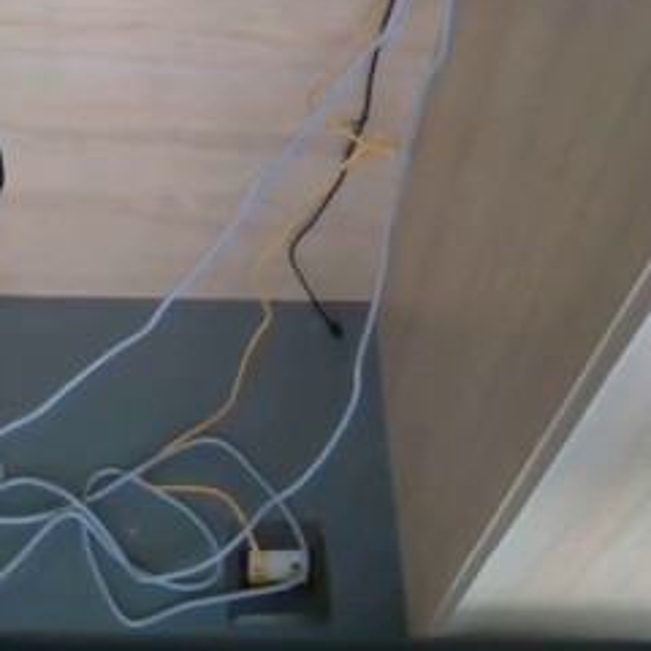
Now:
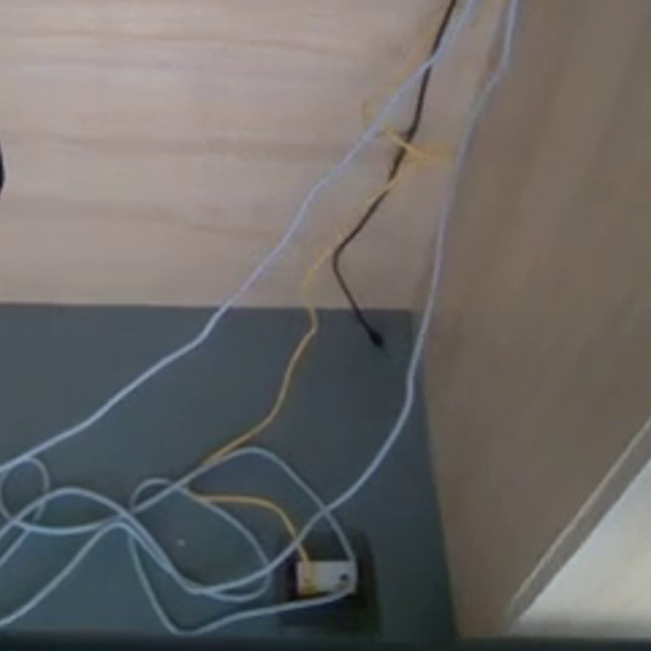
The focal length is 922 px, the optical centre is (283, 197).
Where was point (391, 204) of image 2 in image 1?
[344, 195]
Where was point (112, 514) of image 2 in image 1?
[65, 503]
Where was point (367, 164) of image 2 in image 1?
[316, 154]
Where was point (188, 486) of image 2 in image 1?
[142, 476]
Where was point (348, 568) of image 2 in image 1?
[299, 557]
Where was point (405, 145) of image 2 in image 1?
[354, 136]
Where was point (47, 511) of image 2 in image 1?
[0, 501]
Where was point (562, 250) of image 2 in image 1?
[495, 237]
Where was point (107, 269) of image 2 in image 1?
[64, 261]
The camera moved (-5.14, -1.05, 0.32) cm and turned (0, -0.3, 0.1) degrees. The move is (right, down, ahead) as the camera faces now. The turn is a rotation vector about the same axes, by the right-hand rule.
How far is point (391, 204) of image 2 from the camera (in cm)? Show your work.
Same point in image 1: (344, 195)
Lens distortion: small
With the camera's turn undone = (344, 195) rotated by (0, 0.3, -0.1) degrees = (349, 195)
Shift in x = 349 − 391 = -42 px
Pixels from centre = 349 − 283 = 66 px
Depth = (focal length × move right − pixels from centre × move ahead) ÷ shift = (922 × (-5.14) − 66 × 0.32) ÷ (-42) = (-4739.08 − 21.12) ÷ (-42) = -4760.2 ÷ (-42) = 113.3 cm
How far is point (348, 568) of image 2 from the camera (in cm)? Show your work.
Same point in image 1: (299, 557)
Lens distortion: small
With the camera's turn undone = (299, 557) rotated by (0, 0.3, -0.1) degrees = (304, 557)
Shift in x = 304 − 348 = -44 px
Pixels from centre = 304 − 283 = 21 px
Depth = (focal length × move right − pixels from centre × move ahead) ÷ shift = (922 × (-5.14) − 21 × 0.32) ÷ (-44) = (-4739.08 − 6.72) ÷ (-44) = -4745.8 ÷ (-44) = 107.9 cm
